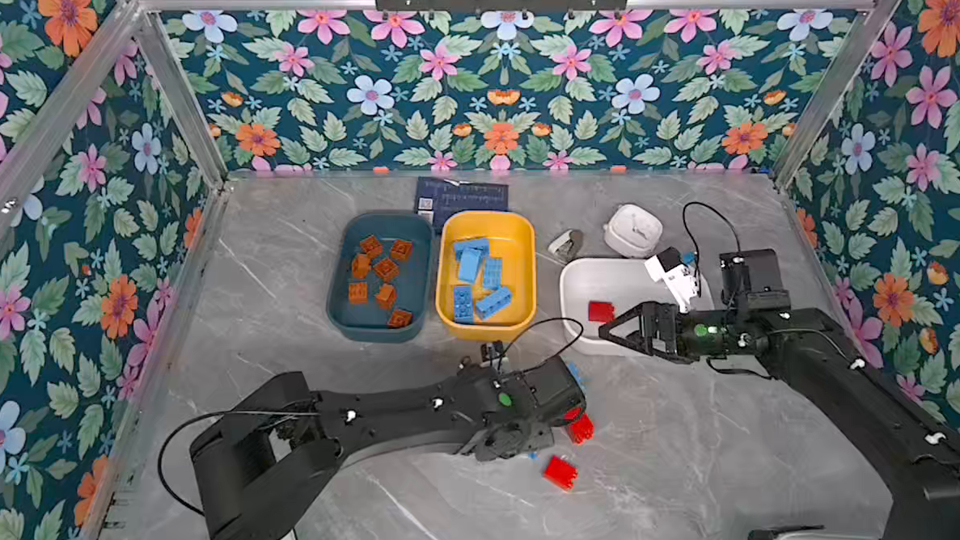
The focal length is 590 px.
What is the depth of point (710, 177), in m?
1.223
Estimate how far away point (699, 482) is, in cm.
84.4
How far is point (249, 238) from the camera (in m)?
1.121
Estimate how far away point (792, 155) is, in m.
1.190
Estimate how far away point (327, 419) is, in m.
0.475
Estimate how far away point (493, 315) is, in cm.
99.8
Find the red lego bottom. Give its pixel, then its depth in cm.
(556, 470), 85.3 cm
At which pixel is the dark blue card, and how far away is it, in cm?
(437, 198), 116.3 cm
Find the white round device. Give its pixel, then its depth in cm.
(632, 231), 108.6 cm
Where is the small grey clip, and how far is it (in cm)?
(566, 246), 108.5 cm
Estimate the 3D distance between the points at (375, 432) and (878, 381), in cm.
44.7
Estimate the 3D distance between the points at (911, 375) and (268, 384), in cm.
96.5
